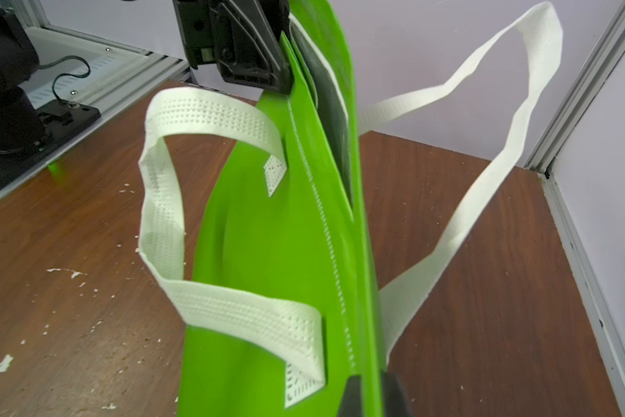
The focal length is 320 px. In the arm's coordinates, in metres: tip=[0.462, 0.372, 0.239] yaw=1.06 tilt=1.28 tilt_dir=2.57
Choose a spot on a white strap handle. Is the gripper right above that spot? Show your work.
White strap handle: at (279, 324)
Going straight down, the gripper lands at: (358, 393)
Offset right in the image ~ -0.027 m
Offset up in the image ~ 0.025 m
Image right, in the arm's axes = (cos(yaw), sin(yaw)) = (cos(1.06), sin(1.06)) = (0.489, 0.872)
Image up, in the arm's axes = (-sin(yaw), cos(yaw)) = (-0.872, 0.489)
Move = offset right * image right + offset up * image up = -0.027 * (0.489, 0.872) + 0.025 * (-0.872, 0.489) = (-0.035, -0.011) m
Goal = tip + move = (0.462, 0.372) + (-0.035, -0.011) = (0.427, 0.361) m
Length of the move = sqrt((-0.035)**2 + (-0.011)**2) = 0.037 m
Lined up (within 0.02 m)? 0.037 >= 0.02, so no
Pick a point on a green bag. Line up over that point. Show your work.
Green bag: at (294, 416)
Going straight down, the gripper lands at: (358, 393)
Offset right in the image ~ -0.016 m
Offset up in the image ~ 0.002 m
Image right, in the arm's axes = (cos(yaw), sin(yaw)) = (cos(1.06), sin(1.06)) = (0.489, 0.872)
Image up, in the arm's axes = (-sin(yaw), cos(yaw)) = (-0.872, 0.489)
Move = offset right * image right + offset up * image up = -0.016 * (0.489, 0.872) + 0.002 * (-0.872, 0.489) = (-0.010, -0.013) m
Goal = tip + move = (0.462, 0.372) + (-0.010, -0.013) = (0.452, 0.359) m
Length of the move = sqrt((-0.010)**2 + (-0.013)**2) = 0.016 m
Already lined up (within 0.02 m)? 0.016 < 0.02, so yes
